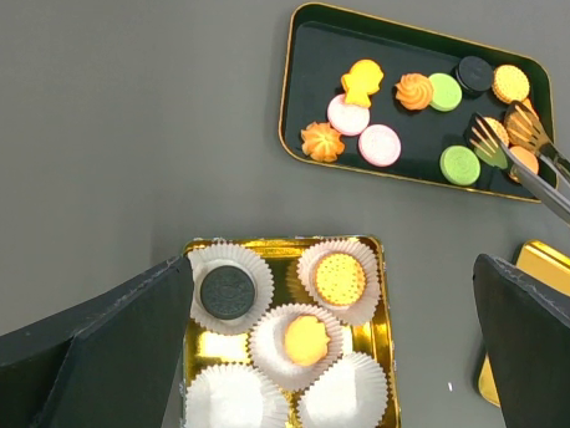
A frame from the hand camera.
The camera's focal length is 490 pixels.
Relative to the camera, is pixel [525, 403] farther off than pixel [222, 184]?
Answer: no
Camera distance of pixel [370, 57]? Reply in plain English.
Answer: The estimated depth of pixel [370, 57] from the camera is 0.526 meters.
Which has the larger distance to the camera, pixel [203, 289] or pixel [247, 4]? Reply in plain English.
Answer: Between pixel [203, 289] and pixel [247, 4], the object deeper in the scene is pixel [247, 4].
Say whether pixel [499, 291] sits closer to the lens than pixel [377, 329] does.
Answer: yes
How far do you reckon pixel [203, 289] is from pixel [247, 4]? Reply in plain English.
Answer: The distance from pixel [203, 289] to pixel [247, 4] is 0.302 meters.
